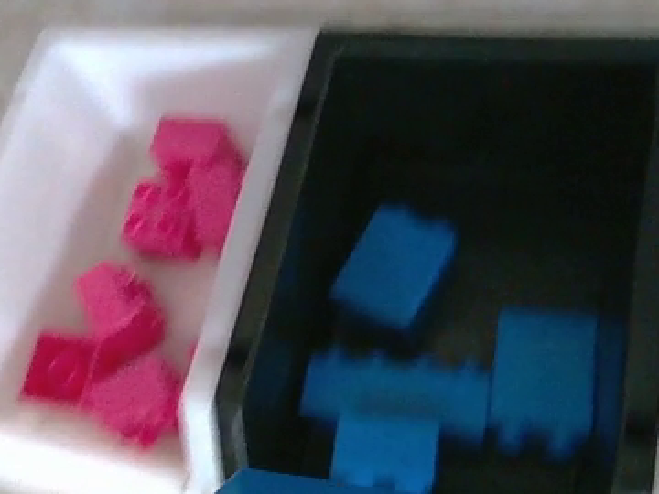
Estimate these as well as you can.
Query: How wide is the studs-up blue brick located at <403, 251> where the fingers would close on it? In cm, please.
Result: 3.3 cm.
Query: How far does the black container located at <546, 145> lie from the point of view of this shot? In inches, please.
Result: 10.4 in.
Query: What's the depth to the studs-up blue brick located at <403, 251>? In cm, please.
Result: 26.4 cm.
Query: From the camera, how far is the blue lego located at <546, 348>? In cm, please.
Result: 23.8 cm.
